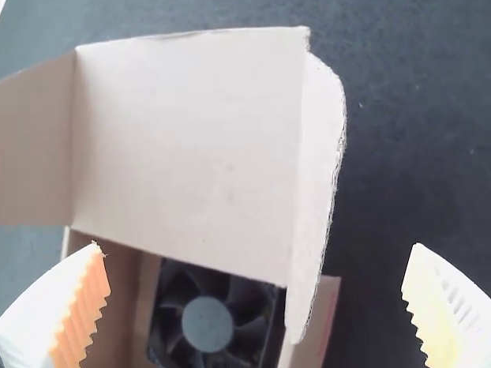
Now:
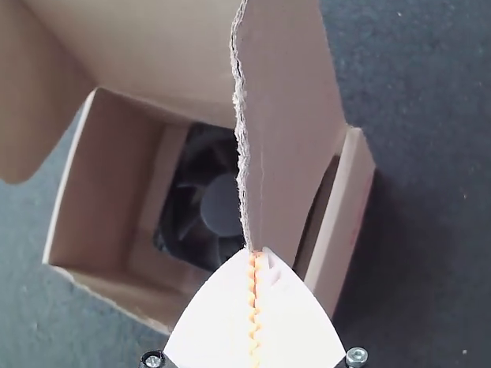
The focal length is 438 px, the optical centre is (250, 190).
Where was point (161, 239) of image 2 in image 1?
[152, 353]
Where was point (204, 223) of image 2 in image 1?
[188, 339]
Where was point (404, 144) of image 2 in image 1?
[367, 249]
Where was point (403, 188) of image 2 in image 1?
[368, 292]
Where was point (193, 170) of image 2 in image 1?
[171, 292]
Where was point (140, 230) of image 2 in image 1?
[135, 334]
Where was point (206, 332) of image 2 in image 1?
out of view
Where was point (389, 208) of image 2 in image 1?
[355, 311]
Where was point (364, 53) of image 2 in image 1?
hidden
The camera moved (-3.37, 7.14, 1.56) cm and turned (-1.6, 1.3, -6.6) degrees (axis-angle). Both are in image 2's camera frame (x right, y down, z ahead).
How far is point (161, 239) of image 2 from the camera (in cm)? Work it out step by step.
In image 1: (152, 353)
Lens distortion: too large to triangulate
Depth by eye ≈ 28.3 cm
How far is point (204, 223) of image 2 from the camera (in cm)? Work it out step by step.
In image 1: (188, 339)
Lens distortion: too large to triangulate
Depth by eye ≈ 28.2 cm
